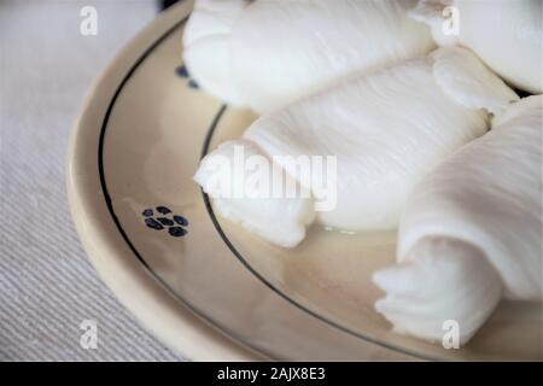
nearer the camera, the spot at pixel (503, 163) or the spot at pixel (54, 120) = the spot at pixel (503, 163)
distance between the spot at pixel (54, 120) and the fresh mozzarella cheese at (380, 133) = 0.178 m
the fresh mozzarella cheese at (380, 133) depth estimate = 0.438 m
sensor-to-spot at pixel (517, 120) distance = 0.428 m
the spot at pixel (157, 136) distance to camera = 0.488 m
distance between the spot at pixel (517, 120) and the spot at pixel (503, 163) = 0.026 m
